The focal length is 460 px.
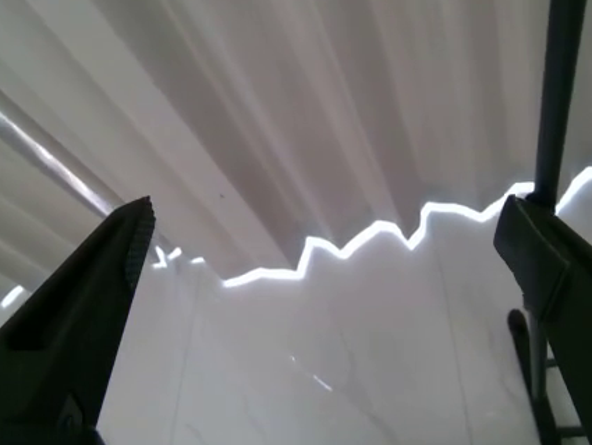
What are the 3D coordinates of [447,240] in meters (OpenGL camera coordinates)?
(0.387, -0.046, -1.167)

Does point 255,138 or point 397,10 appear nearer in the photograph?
point 397,10

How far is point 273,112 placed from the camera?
986mm

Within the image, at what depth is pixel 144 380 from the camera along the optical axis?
1263mm

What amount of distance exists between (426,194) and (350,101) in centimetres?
38.3

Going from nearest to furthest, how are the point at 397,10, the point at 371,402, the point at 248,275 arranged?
the point at 397,10
the point at 371,402
the point at 248,275

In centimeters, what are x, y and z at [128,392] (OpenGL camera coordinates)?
(-47.3, -47.9, -126.0)

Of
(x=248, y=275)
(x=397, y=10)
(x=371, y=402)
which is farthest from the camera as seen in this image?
(x=248, y=275)

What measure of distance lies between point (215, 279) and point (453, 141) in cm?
76.8

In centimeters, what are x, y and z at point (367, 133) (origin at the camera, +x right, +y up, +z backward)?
(15.9, 20.2, -102.9)

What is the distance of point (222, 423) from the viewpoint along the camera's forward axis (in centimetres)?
112.7

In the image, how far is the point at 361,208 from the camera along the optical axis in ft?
4.06

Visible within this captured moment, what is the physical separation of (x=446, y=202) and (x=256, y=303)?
58.1 cm

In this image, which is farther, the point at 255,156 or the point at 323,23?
the point at 255,156

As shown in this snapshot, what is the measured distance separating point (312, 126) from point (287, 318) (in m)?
0.51

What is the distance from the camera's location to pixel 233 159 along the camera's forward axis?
1.08 m

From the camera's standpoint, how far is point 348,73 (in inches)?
35.66

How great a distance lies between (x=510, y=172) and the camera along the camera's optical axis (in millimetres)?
1132

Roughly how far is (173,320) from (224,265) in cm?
22.0

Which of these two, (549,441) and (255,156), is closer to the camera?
(549,441)

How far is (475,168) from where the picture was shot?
1.09 m

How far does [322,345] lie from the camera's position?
114.3cm

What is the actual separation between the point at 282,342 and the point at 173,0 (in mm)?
827
